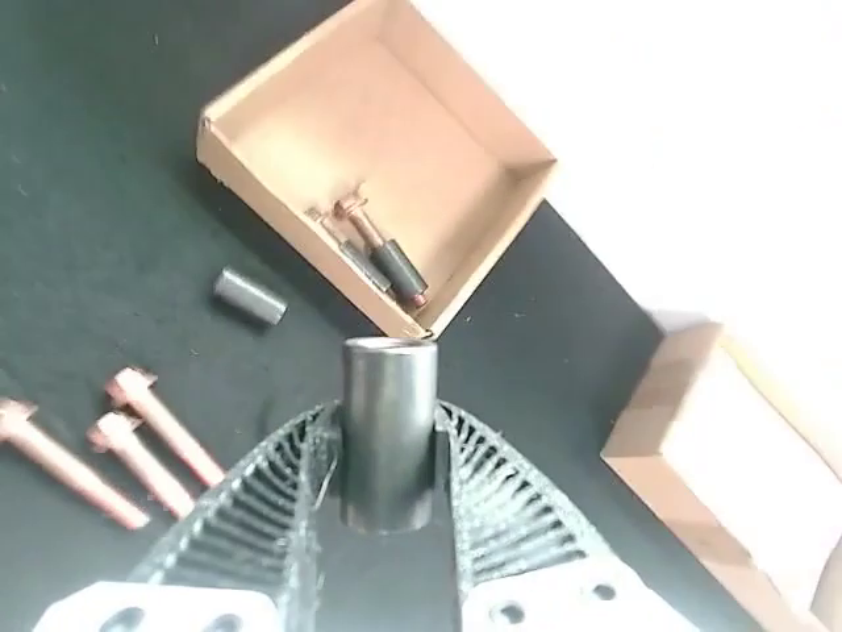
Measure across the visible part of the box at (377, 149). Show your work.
True span ≈ 15.7 cm
Opposite edges: (276, 56), (496, 259)
Apparent span = √((496 - 276)² + (259 - 56)²) = 299 px
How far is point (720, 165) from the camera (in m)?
0.35
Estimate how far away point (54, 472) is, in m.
0.26
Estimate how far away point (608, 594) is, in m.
0.08
